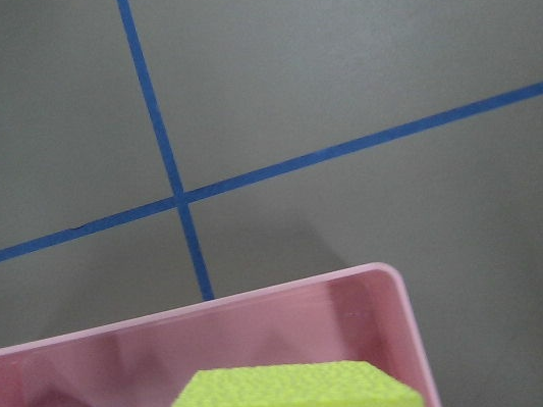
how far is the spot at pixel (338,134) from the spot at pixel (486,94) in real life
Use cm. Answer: 12.2 cm
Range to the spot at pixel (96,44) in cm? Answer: 43.0 cm
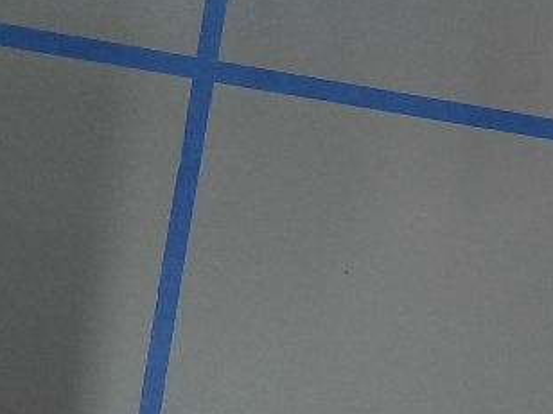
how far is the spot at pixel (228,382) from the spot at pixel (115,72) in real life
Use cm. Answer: 15.4 cm
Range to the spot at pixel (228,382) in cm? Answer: 38.8 cm
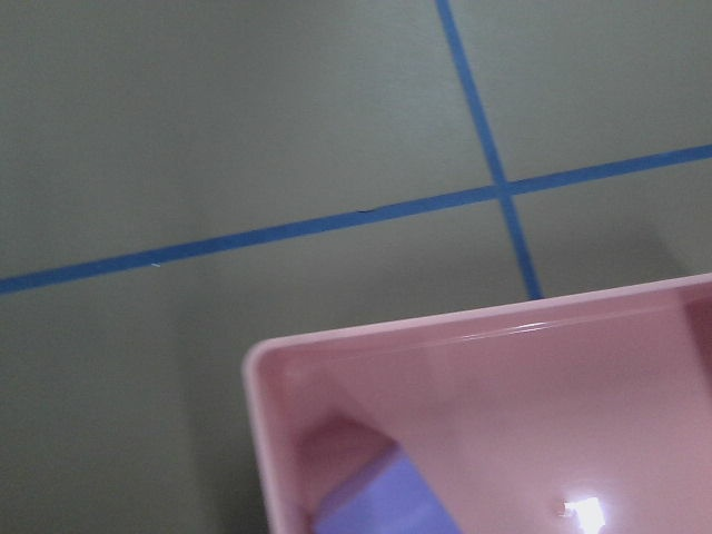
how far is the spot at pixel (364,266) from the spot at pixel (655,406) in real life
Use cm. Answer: 21.3 cm
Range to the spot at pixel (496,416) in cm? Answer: 33.5 cm
